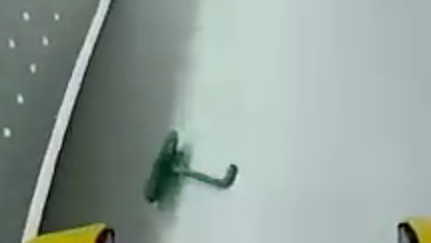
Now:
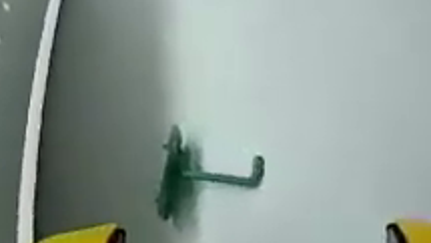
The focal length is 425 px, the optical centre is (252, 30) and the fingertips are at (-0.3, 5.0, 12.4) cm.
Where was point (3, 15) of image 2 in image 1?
[42, 46]
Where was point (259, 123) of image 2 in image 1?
[243, 137]
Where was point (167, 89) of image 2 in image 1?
[175, 103]
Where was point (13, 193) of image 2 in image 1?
[28, 191]
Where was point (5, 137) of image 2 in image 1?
[27, 149]
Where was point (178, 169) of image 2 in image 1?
[169, 164]
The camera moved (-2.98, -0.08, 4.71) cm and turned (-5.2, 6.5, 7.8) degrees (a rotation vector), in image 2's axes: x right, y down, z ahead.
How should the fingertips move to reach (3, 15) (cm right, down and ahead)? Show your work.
Same point in image 1: (42, 46)
Lens distortion: too large to triangulate
Depth by eye ≈ 22.6 cm
Right of the camera ≈ -15.1 cm
Down from the camera ≈ -0.9 cm
Offset = (right, down, depth) - fingertips = (-15.1, -0.9, 22.6) - (-0.3, 5.0, 12.4) = (-14.8, -5.9, 10.2) cm
Would the fingertips close on that exact spot? no
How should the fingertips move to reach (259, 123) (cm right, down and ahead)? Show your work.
Same point in image 1: (243, 137)
Lens distortion: small
Without the rotation = (243, 137) rotated by (5.2, -6.5, -7.8) degrees = (207, 101)
Parallax in x = 207 - 259 = -52 px
Pixels from centre = 207 - 252 = -45 px
Depth = (focal length × move right - pixels from centre × move ahead) / parallax = (425 × (-2.98) - (-45) × 4.71) / (-52) = (-1266.5 - (-211.95)) / (-52) = -1054.55 / (-52) = 20.3 cm
Right of the camera = (x - centre x) × depth / focal length = (259 - 252) × 20.3 / 425 = 0.3 cm
Down from the camera = (y - centre y) × depth / focal length = (123 - 30) × 20.3 / 425 = 4.4 cm
Offset = (right, down, depth) - fingertips = (0.3, 4.4, 20.3) - (-0.3, 5.0, 12.4) = (0.6, -0.6, 7.9) cm
Would the fingertips close on that exact spot? no
